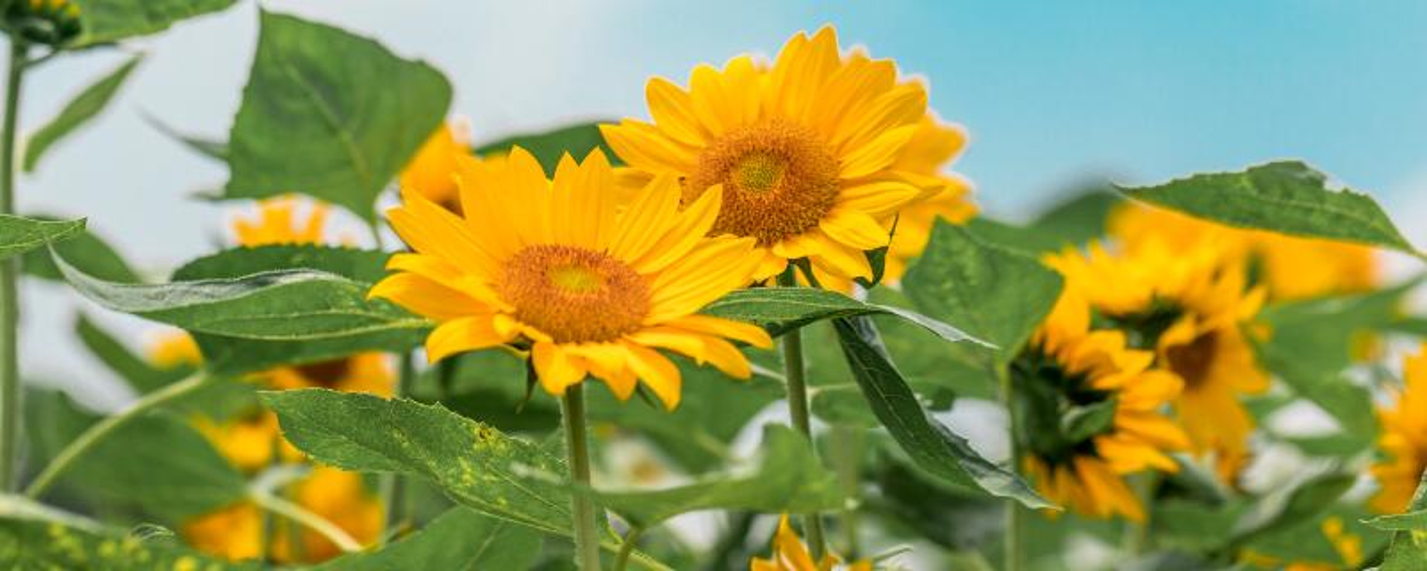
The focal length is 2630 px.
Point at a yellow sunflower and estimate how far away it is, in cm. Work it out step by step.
Position in the image: (575, 273)
Opposite edges: (393, 227), (771, 341)
Apparent size = √((771 - 393)² + (341 - 227)²) = 395 px
Actual size ≈ 13.2 cm
Depth = focal length × actual size / apparent size = 2630 × 13.2 / 395 = 87.9 cm
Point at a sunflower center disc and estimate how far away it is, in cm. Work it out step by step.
Position in the image: (767, 181)
Opposite edges: (685, 184), (837, 179)
Apparent size = √((837 - 685)² + (184 - 179)²) = 152 px
Actual size ≈ 5.5 cm
Depth = focal length × actual size / apparent size = 2630 × 5.5 / 152 = 95.2 cm
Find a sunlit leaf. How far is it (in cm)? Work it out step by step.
Position in the image: (329, 115)
Opposite edges: (229, 138), (450, 90)
Apparent size = √((450 - 229)² + (138 - 90)²) = 226 px
Actual size ≈ 10.6 cm
Depth = focal length × actual size / apparent size = 2630 × 10.6 / 226 = 123.4 cm
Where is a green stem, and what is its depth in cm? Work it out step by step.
Position in the image: (800, 414)
Opposite edges: (789, 264), (817, 557)
Apparent size = √((817 - 789)² + (557 - 264)²) = 294 px
Actual size ≈ 10.8 cm
Depth = focal length × actual size / apparent size = 2630 × 10.8 / 294 = 96.6 cm
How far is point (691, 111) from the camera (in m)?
0.966
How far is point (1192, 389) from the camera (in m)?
1.392
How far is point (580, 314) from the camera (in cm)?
86.8
